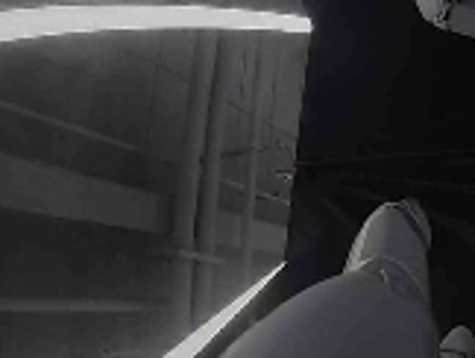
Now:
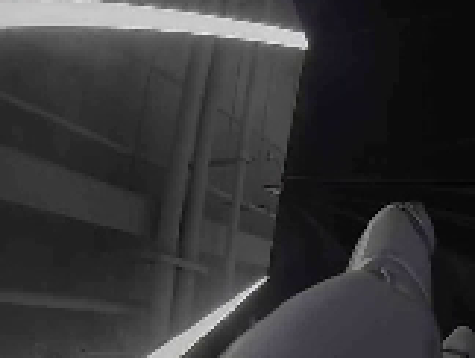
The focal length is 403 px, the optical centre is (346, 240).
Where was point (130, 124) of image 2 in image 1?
[140, 124]
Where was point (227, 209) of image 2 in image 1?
[241, 199]
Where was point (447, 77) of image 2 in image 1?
[454, 49]
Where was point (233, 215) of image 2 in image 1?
[247, 205]
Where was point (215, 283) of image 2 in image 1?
[233, 273]
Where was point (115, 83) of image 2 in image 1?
[123, 84]
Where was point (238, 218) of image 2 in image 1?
[253, 207]
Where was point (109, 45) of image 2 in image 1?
[114, 47]
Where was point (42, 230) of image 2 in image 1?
[58, 236]
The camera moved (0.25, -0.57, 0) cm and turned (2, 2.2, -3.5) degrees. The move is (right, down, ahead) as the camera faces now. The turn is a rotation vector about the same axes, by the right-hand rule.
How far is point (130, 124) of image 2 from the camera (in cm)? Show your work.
Same point in image 1: (140, 124)
Lens distortion: too large to triangulate
Depth ≈ 227.4 cm
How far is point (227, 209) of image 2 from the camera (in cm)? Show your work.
Same point in image 1: (241, 199)
Lens distortion: too large to triangulate
Depth ≈ 249.4 cm
